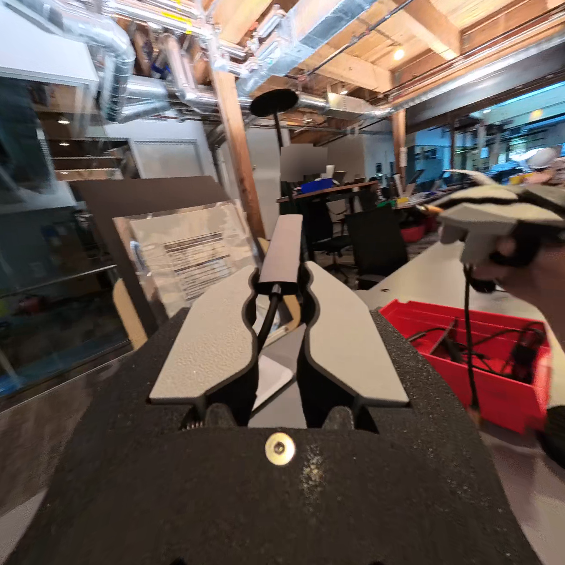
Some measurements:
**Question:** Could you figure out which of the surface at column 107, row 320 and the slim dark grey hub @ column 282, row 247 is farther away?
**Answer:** the surface at column 107, row 320

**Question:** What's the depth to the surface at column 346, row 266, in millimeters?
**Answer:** 3451 millimeters

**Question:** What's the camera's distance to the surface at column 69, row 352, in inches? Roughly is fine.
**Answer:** 107 inches

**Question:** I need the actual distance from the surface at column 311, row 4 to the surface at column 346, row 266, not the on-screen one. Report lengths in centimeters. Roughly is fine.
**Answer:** 271 centimeters

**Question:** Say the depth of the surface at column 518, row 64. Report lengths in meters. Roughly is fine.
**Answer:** 4.17 meters

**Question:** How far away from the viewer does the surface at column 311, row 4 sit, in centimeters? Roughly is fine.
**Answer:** 214 centimeters

